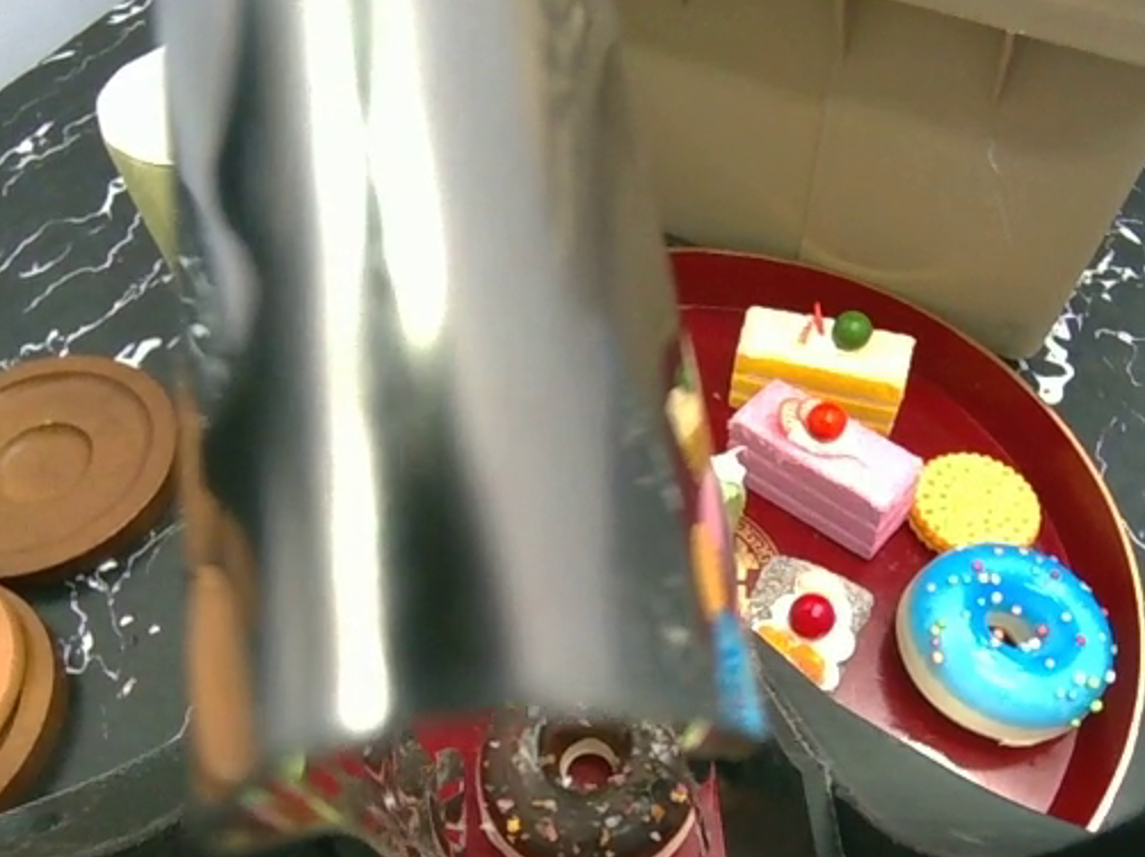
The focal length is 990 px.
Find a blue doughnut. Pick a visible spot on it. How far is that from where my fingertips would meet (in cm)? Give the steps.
Where the fingertips would meet: at (550, 651), depth ≈ 14.9 cm
Blue doughnut: at (1027, 684), depth ≈ 30.3 cm
Ahead = object depth - fingertip depth = 30.3 - 14.9 = 15.4 cm
Right of the fingertips ≈ 13.8 cm
Down from the fingertips ≈ 2.9 cm
Straight-line distance = sqrt(ahead^2 + right^2 + down^2) = sqrt(15.4^2 + 13.8^2 + 2.9^2) = 20.9 cm
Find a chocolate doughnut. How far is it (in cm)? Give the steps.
Location: (583, 833)
Edges: (481, 792), (695, 815)
Apparent size = sqrt((695 - 481)^2 + (815 - 792)^2) = 215 px
True size ≈ 6.3 cm
Depth = focal length * true size / apparent size = 990 * 6.3 / 215 = 29.0 cm
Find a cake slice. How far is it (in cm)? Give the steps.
Location: (833, 471)
Edges: (737, 414), (906, 514)
Apparent size = sqrt((906 - 737)^2 + (514 - 414)^2) = 196 px
True size ≈ 6.9 cm
Depth = focal length * true size / apparent size = 990 * 6.9 / 196 = 34.9 cm
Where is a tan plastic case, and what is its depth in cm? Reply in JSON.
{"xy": [906, 122], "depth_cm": 34.6}
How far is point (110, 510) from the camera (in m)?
0.372
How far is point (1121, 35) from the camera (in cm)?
27.4
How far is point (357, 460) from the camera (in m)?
0.071
